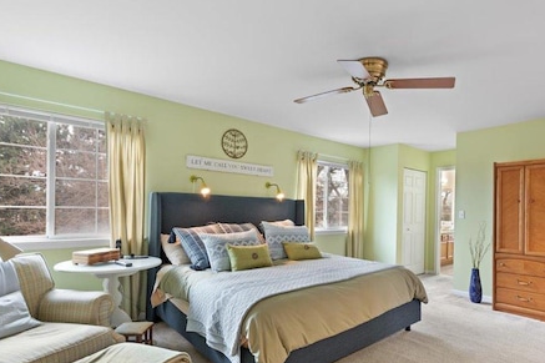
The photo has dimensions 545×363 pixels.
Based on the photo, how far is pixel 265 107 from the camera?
4210mm

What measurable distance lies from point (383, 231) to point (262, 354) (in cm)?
448

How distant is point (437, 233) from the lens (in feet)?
20.6

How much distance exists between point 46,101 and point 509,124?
5511mm

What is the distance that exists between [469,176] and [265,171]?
3.11 metres

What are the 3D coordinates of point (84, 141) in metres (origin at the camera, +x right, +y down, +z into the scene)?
(-1.93, -0.39, 3.68)

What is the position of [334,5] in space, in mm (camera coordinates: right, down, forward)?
(404, -1079, 2090)

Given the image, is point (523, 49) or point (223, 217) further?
point (223, 217)

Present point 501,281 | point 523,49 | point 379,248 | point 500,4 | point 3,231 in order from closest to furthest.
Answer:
point 500,4 < point 523,49 < point 3,231 < point 501,281 < point 379,248

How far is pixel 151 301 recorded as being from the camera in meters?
3.44

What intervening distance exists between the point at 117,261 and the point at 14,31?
6.47ft

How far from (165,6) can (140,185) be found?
2043mm

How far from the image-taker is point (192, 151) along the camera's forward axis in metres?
4.29

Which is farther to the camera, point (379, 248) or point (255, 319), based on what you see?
point (379, 248)

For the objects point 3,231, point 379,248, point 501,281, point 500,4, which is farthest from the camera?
point 379,248

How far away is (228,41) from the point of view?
2.64m

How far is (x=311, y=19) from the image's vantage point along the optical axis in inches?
88.9

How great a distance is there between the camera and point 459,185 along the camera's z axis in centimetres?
478

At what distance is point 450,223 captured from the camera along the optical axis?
7.45 metres

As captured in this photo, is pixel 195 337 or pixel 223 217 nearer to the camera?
pixel 195 337

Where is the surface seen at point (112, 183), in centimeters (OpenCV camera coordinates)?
(-164, 5, 363)

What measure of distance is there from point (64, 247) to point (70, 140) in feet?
3.56

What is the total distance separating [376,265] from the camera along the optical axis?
3.33 m
